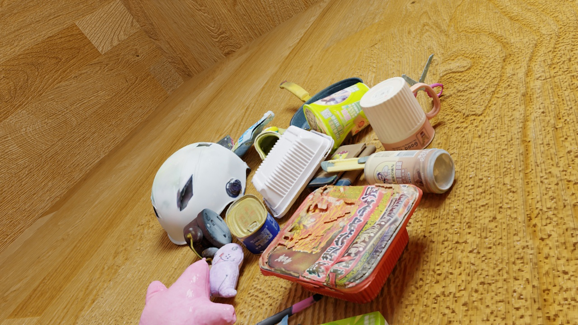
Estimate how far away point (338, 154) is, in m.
0.71
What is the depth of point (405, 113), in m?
0.63
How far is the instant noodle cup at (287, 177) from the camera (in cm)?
77.0
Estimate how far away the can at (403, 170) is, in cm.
58.0
